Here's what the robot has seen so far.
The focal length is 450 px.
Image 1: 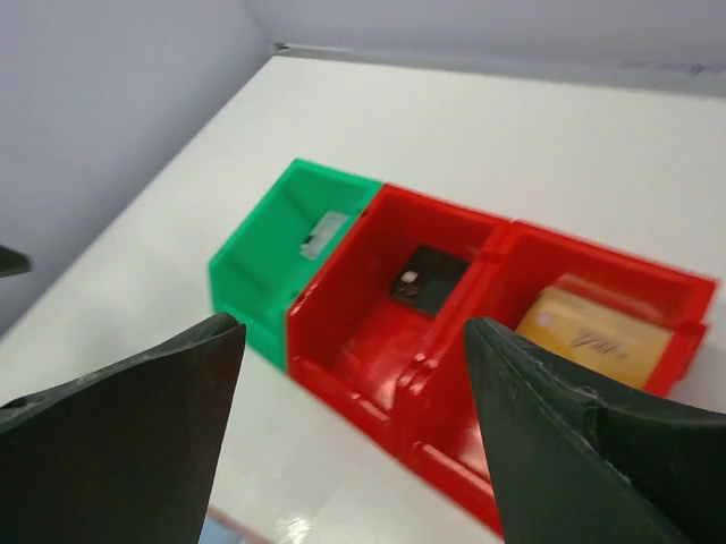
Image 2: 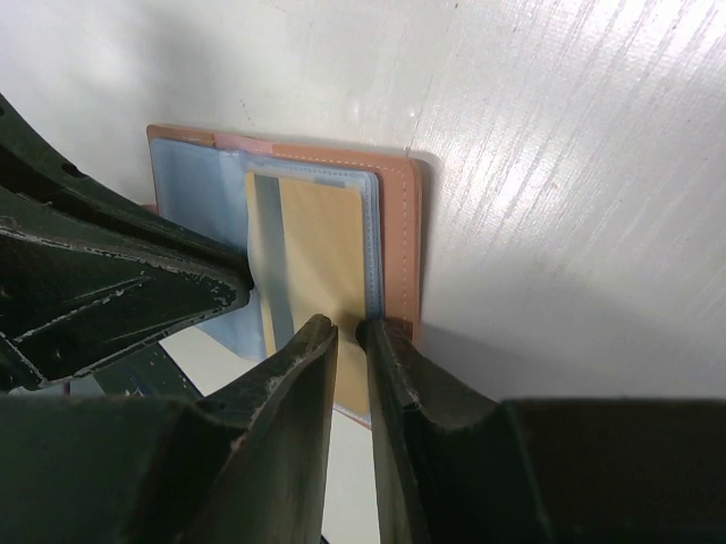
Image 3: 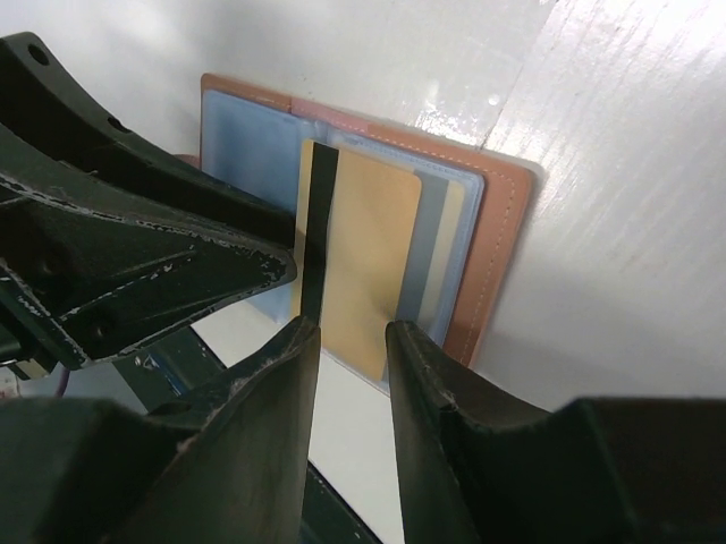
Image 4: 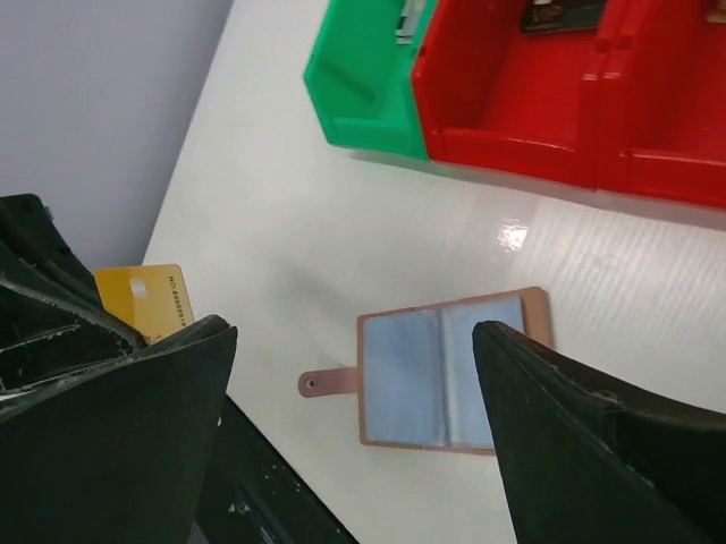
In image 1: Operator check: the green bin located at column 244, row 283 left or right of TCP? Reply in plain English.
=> Left, that's it.
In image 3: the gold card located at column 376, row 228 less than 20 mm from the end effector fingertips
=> No
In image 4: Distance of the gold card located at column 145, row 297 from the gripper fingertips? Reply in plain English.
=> Around 116 mm to the gold card located at column 145, row 297.
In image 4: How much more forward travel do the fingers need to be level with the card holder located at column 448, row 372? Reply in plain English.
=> Around 64 mm to go.
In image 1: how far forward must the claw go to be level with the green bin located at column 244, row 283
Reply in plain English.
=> 198 mm.
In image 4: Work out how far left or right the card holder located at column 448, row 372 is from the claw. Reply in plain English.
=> Around 64 mm right.
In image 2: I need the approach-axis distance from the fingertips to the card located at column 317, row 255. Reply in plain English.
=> Roughly 21 mm.
